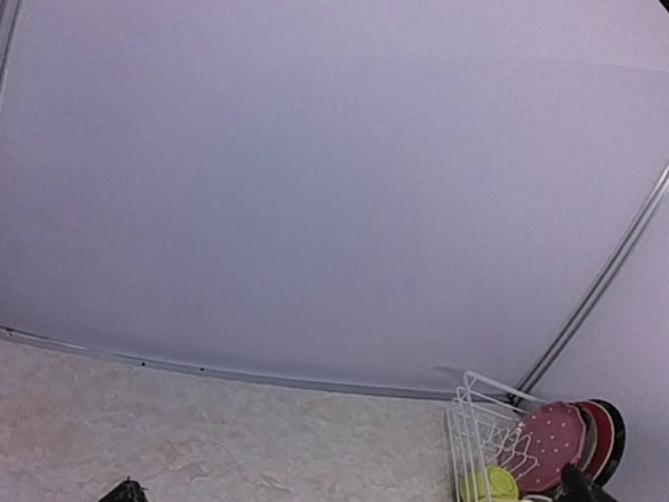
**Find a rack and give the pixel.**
(504, 389)

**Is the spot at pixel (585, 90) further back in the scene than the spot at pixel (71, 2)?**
Yes.

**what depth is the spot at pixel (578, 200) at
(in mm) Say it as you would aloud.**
Eight hundred twenty-three millimetres.

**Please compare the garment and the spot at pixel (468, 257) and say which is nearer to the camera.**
Garment not visible.

